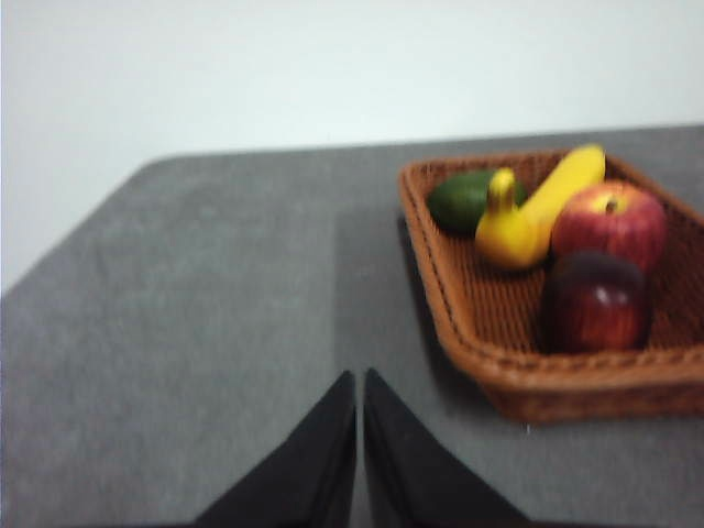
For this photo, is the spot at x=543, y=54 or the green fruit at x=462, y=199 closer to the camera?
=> the green fruit at x=462, y=199
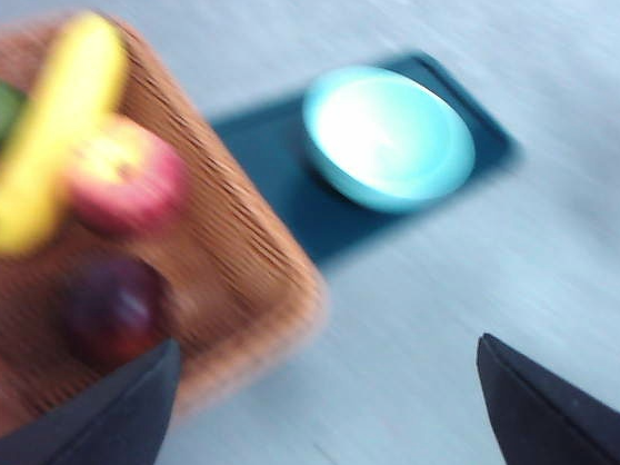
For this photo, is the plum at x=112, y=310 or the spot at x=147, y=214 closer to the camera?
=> the plum at x=112, y=310
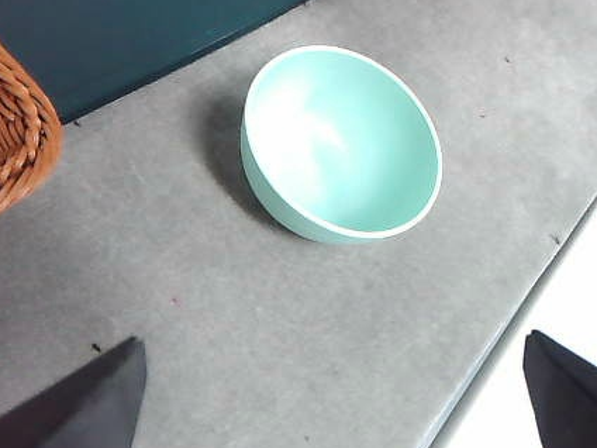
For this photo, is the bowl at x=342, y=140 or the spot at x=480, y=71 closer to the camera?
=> the bowl at x=342, y=140
